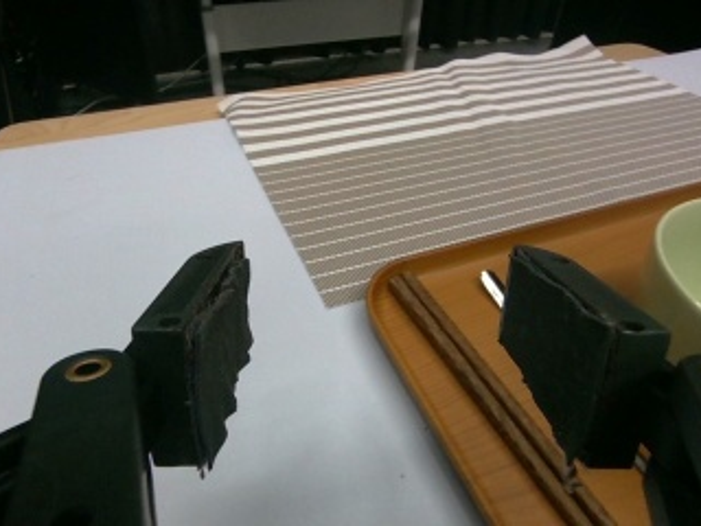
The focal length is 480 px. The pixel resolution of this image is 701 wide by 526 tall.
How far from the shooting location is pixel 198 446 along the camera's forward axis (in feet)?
0.245

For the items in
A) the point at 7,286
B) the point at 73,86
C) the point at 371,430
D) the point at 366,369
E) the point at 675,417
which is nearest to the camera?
the point at 675,417

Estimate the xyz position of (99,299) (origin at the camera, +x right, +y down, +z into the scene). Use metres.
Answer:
(-0.133, 0.019, 0.246)

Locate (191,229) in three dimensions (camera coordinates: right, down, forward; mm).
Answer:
(-99, -21, 293)

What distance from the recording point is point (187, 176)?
337 millimetres

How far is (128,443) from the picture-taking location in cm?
5.5

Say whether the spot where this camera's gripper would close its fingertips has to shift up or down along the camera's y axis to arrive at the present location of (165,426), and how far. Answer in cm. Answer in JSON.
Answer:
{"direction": "down", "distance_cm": 1.8}

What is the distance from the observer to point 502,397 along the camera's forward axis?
0.680 ft

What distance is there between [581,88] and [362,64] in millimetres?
1784

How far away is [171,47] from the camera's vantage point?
1.711 meters

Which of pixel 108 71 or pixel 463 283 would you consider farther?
pixel 108 71

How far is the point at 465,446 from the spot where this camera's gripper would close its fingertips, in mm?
109

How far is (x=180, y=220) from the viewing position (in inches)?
11.79

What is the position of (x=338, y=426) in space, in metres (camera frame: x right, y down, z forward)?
(-0.005, 0.069, 0.200)

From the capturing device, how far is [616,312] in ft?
0.250

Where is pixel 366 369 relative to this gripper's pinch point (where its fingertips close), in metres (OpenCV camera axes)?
(0.002, 0.042, 0.108)

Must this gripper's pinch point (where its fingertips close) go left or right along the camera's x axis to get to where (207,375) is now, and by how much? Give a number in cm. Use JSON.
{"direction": "left", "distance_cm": 2.9}

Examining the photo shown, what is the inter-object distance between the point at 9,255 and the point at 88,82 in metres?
1.628

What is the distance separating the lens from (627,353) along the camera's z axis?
0.234 feet

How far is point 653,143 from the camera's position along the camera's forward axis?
0.404 m

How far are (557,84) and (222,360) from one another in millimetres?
515

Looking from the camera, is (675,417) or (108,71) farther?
(108,71)

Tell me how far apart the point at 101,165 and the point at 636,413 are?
1.201 feet

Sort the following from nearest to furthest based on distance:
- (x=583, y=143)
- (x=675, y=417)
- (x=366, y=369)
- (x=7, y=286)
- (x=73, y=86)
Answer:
(x=675, y=417) < (x=366, y=369) < (x=7, y=286) < (x=583, y=143) < (x=73, y=86)

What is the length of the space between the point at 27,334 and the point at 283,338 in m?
0.126

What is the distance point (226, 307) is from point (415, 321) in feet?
0.537
